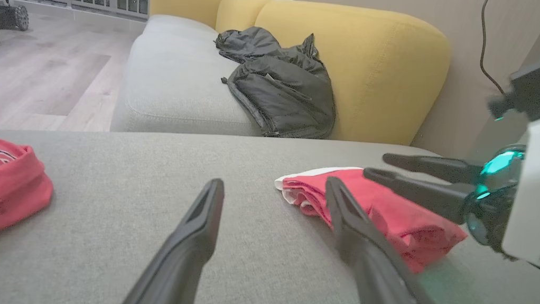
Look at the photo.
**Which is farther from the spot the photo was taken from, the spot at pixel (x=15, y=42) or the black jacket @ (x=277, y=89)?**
The spot at pixel (x=15, y=42) is further away.

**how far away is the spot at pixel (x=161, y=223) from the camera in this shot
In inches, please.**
About 9.8 in.

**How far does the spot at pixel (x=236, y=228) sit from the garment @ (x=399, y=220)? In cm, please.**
Roughly 16.3 cm.

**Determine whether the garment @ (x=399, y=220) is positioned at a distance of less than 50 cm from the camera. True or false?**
True

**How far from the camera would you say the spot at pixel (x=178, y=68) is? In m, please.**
0.780 m or so.

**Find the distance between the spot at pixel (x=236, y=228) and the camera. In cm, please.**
Roughly 26.4 cm.

